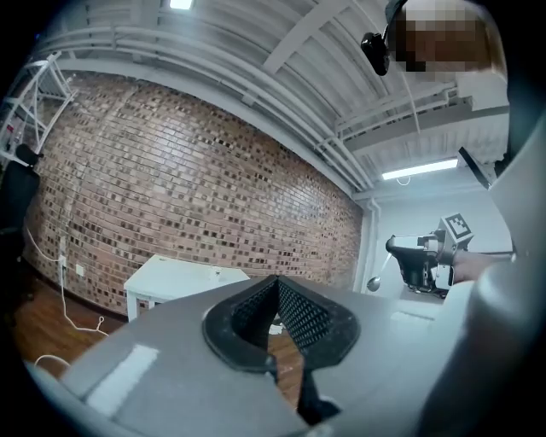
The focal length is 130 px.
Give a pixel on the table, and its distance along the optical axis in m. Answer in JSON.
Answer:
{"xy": [175, 277], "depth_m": 0.623}

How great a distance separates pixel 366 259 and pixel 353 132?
2663 millimetres

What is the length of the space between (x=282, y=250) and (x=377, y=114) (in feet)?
7.408

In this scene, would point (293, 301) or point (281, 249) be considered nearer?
point (293, 301)

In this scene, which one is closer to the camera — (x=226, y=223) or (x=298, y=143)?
(x=226, y=223)

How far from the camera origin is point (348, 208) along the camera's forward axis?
2618mm

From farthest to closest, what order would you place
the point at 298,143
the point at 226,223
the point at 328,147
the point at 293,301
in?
the point at 298,143 > the point at 328,147 > the point at 226,223 > the point at 293,301

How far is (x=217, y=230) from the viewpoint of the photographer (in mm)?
1137

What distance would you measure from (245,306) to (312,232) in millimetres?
1906

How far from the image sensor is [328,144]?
159.1 cm

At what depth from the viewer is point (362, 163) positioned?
2.237 m

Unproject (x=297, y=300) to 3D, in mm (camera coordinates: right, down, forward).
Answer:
(16, 58, 79)

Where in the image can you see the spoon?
(374,282)

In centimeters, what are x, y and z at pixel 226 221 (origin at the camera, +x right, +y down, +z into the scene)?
(-45.9, 5.1, 118.4)

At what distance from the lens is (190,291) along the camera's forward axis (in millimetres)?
553

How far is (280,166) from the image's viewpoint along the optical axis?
157.7 cm

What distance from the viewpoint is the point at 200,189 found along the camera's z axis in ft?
3.474

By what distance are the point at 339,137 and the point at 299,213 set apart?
4.105 feet

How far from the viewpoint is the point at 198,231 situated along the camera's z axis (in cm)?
103.6
